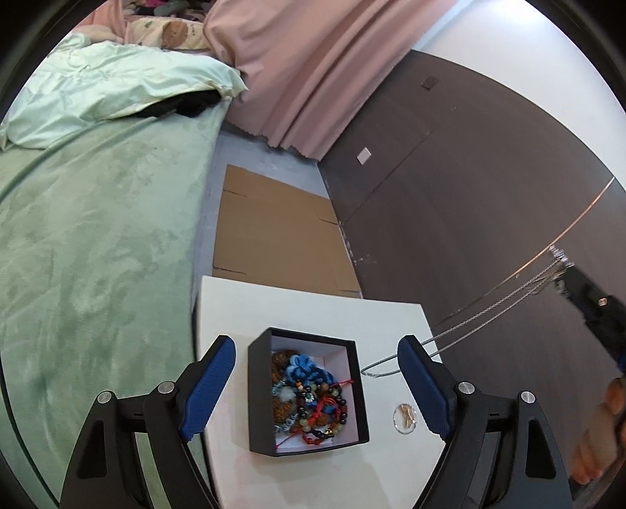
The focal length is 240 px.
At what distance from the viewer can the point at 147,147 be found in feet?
1.032

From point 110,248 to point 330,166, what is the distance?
1.561 metres

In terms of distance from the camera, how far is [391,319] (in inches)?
16.24

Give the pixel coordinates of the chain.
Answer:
[489,309]

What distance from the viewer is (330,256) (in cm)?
116.7

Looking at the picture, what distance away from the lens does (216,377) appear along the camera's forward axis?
0.086 meters

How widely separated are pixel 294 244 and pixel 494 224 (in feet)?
2.720

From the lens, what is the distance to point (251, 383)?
211 mm

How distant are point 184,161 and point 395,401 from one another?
532 millimetres

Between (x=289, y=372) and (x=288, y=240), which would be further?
(x=288, y=240)

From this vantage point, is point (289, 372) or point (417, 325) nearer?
point (289, 372)

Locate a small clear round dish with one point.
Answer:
(406,417)

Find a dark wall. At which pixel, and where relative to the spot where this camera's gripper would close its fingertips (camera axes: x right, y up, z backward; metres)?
(469, 195), offset (0.578, 0.321, -0.603)

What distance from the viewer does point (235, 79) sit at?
51.2 cm

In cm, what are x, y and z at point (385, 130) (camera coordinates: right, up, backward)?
(39.9, 79.6, -115.0)

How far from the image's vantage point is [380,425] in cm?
27.3

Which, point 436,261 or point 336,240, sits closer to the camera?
point 436,261

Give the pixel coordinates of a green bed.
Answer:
(89, 242)

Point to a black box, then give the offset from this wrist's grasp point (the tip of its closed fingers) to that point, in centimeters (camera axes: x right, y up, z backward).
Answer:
(308,394), offset (-0.6, -8.7, -8.8)

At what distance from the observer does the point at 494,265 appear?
2.074ft

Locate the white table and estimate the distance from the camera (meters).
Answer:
(313, 309), 0.329 meters

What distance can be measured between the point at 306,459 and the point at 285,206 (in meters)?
1.145

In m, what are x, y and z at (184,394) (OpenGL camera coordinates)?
(-0.045, -0.042, -0.066)
